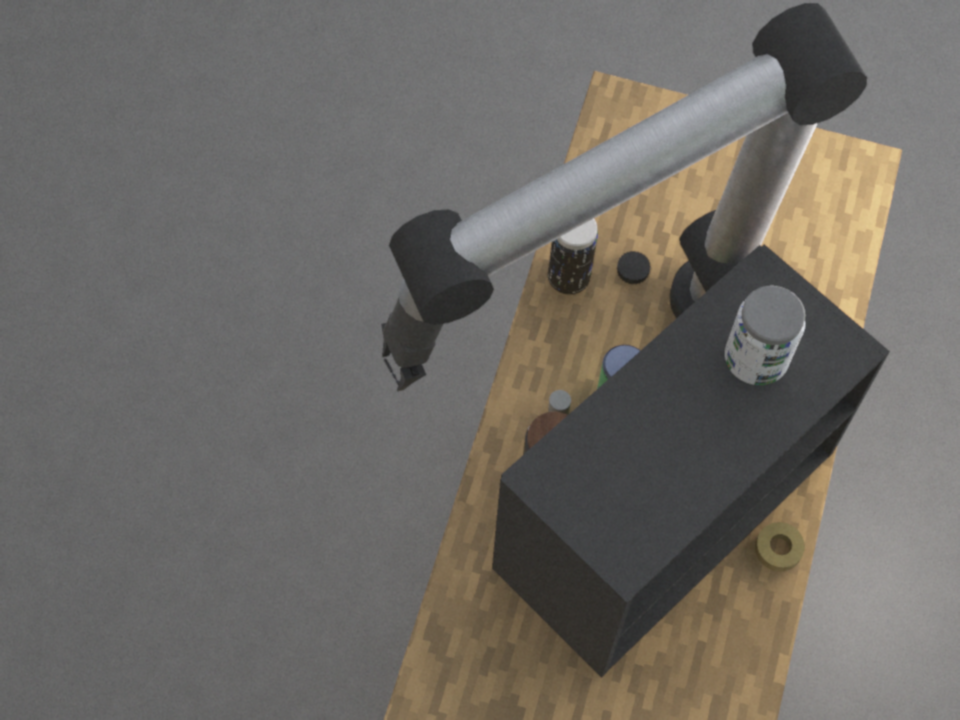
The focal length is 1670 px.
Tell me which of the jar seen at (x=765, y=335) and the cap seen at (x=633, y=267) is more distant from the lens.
The cap
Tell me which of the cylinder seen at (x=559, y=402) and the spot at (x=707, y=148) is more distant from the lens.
The cylinder seen at (x=559, y=402)
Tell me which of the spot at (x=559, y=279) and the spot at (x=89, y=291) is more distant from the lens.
The spot at (x=89, y=291)
